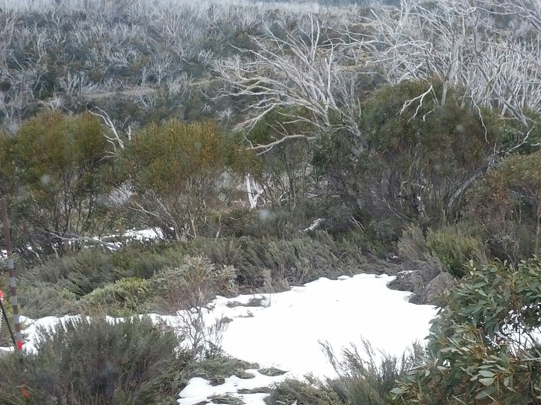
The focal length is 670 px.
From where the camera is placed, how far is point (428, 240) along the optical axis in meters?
7.39

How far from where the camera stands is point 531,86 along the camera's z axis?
1615 centimetres

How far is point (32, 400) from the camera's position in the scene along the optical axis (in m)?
4.15

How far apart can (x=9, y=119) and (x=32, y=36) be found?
10210 millimetres

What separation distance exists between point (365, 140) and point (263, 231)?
6.53ft

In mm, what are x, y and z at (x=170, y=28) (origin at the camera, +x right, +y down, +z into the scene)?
(-5948, -10355, 40260)

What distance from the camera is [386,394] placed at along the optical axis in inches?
153

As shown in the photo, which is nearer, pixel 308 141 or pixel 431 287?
pixel 431 287

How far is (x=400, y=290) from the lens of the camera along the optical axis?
6.92 metres

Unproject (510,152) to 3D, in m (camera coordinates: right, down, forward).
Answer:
(3.43, -0.72, 9.45)

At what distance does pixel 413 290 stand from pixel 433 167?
280 cm

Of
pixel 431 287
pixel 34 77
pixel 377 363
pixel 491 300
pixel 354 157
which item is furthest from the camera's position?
pixel 34 77

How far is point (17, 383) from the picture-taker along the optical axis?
171 inches

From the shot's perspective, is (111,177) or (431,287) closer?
(431,287)

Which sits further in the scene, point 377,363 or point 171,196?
point 171,196

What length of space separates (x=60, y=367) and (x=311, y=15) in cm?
865

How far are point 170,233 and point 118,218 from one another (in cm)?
115

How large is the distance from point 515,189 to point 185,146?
4.67 metres

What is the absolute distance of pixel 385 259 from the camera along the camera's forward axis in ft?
26.9

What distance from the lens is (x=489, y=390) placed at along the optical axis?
250 cm

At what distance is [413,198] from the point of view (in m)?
9.32

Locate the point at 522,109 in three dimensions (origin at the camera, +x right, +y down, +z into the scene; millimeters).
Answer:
(4376, -1615, 11480)

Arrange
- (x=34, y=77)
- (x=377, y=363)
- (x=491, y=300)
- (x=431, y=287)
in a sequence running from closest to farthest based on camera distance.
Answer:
(x=491, y=300) < (x=377, y=363) < (x=431, y=287) < (x=34, y=77)
